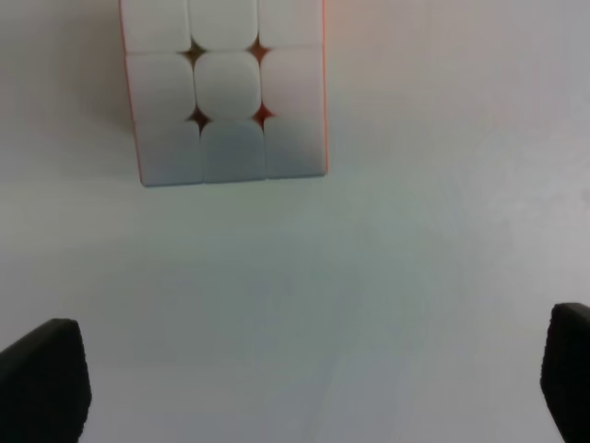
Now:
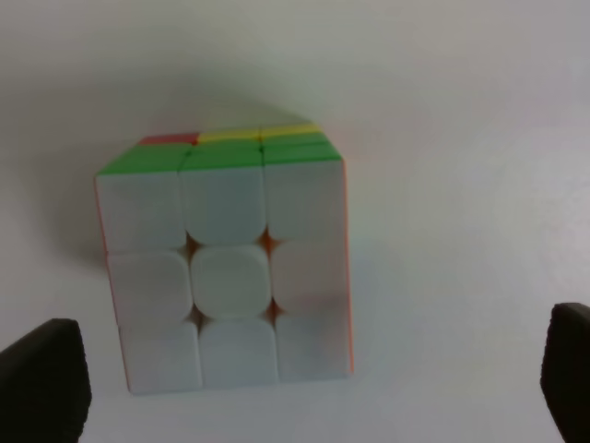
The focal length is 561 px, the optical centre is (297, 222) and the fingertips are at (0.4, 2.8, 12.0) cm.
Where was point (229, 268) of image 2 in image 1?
[226, 72]
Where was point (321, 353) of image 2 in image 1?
[301, 152]
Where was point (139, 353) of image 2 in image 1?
[151, 148]
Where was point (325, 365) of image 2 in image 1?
[304, 163]
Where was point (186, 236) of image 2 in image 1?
[191, 41]
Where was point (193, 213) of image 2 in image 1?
[197, 17]
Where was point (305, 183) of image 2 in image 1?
out of view
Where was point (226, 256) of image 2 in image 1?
[224, 61]
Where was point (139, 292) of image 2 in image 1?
[152, 91]
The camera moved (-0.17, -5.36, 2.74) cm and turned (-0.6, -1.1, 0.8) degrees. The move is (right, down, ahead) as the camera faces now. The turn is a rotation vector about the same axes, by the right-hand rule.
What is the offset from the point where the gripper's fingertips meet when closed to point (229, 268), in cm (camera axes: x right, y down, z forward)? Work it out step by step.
Same point in image 1: (226, 72)
Lens distortion: small
With the camera's turn undone = (226, 72) rotated by (0.6, 1.1, -0.8) degrees = (235, 67)
Disparity in y = 67 - 268 = -201 px
Pixels from centre = 67 - 222 = -155 px
Depth = (focal length · move down - pixels from centre · move ahead) / disparity = (561 · (-5.36) - (-155) · 2.74) / (-201) = (-3006.96 - (-424.7)) / (-201) = -2582.26 / (-201) = 12.8 cm
Right of the camera = (x - centre x) · depth / focal length = (229 - 297) · 12.8 / 561 = -1.6 cm
Down from the camera = (y - centre y) · depth / focal length = (268 - 222) · 12.8 / 561 = 1.0 cm
Offset = (right, down, depth) - fingertips = (-1.6, 1.0, 12.8) - (0.4, 2.8, 12.0) = (-2.0, -1.8, 0.8) cm
Between the fingers? maybe
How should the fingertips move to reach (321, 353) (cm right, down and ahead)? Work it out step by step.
Same point in image 1: (301, 152)
Lens distortion: small
With the camera's turn undone = (301, 152) rotated by (0.6, 1.1, -0.8) degrees = (311, 146)
Disparity in y = 146 - 353 = -207 px
Pixels from centre = 146 - 222 = -76 px
Depth = (focal length · move down - pixels from centre · move ahead) / disparity = (561 · (-5.36) - (-76) · 2.74) / (-207) = (-3006.96 - (-208.24)) / (-207) = -2798.72 / (-207) = 13.5 cm
Right of the camera = (x - centre x) · depth / focal length = (321 - 297) · 13.5 / 561 = 0.6 cm
Down from the camera = (y - centre y) · depth / focal length = (353 - 222) · 13.5 / 561 = 3.2 cm
Offset = (right, down, depth) - fingertips = (0.6, 3.2, 13.5) - (0.4, 2.8, 12.0) = (0.2, 0.4, 1.5) cm
Between the fingers? maybe
